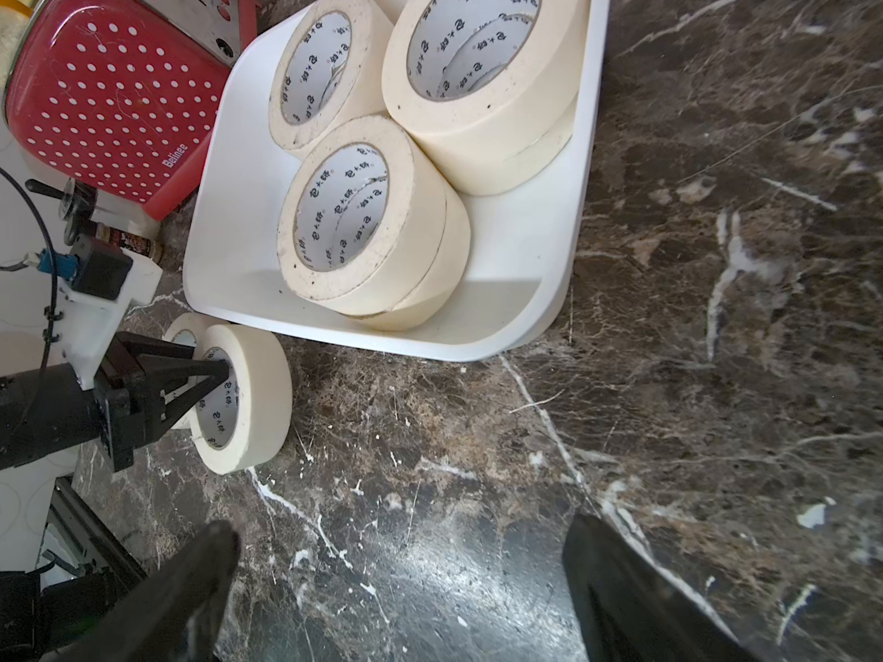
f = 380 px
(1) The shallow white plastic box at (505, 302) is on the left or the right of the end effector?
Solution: Right.
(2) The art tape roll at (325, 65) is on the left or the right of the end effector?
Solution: Left.
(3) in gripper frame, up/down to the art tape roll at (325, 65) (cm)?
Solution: 12.6 cm up.
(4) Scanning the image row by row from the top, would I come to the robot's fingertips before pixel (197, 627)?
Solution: Yes.
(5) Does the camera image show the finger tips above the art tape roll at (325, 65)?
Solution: No.
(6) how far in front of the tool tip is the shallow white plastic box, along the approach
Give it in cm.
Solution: Approximately 16.4 cm.
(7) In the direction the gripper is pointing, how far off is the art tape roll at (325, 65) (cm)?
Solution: Approximately 30.6 cm.
